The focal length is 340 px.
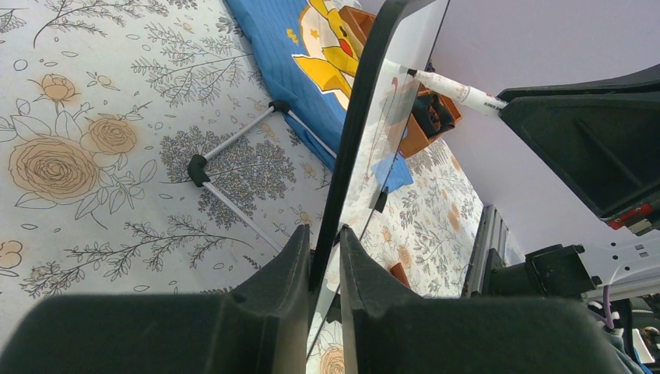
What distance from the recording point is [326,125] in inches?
15.43

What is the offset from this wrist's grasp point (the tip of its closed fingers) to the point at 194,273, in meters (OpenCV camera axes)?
(-0.087, 0.036, 0.068)

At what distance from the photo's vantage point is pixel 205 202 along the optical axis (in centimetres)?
24.7

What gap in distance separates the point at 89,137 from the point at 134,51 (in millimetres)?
92

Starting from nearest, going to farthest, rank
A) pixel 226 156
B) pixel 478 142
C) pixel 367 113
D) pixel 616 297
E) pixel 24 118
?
1. pixel 367 113
2. pixel 24 118
3. pixel 226 156
4. pixel 616 297
5. pixel 478 142

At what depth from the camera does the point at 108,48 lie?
242mm

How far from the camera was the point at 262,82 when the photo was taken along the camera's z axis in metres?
0.363

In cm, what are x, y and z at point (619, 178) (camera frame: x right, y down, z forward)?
(15.1, -0.6, 17.3)

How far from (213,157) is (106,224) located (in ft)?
0.320

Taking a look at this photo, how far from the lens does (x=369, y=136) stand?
118 mm

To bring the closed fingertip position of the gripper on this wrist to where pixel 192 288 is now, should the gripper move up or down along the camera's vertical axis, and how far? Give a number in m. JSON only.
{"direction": "down", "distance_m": 0.044}

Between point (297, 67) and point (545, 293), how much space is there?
1.636 feet

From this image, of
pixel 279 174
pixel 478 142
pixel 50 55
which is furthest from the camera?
pixel 478 142

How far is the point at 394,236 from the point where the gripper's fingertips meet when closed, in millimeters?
290

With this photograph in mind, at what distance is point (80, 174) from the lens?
0.193m

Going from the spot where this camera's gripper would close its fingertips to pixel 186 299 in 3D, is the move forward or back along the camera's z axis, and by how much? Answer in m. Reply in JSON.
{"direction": "back", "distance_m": 0.116}

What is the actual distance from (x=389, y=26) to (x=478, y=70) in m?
0.787

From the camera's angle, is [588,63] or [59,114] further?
[588,63]

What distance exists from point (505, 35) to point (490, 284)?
536 mm

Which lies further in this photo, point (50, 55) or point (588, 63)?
point (588, 63)

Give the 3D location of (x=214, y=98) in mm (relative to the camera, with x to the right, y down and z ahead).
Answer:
(-105, -82, 299)

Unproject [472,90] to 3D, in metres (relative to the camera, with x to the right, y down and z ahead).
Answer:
(0.073, -0.052, 0.173)

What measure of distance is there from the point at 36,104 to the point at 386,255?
334 millimetres

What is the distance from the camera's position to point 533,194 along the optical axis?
807 millimetres

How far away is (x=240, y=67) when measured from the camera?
0.346 meters

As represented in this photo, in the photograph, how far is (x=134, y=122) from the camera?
0.760 feet
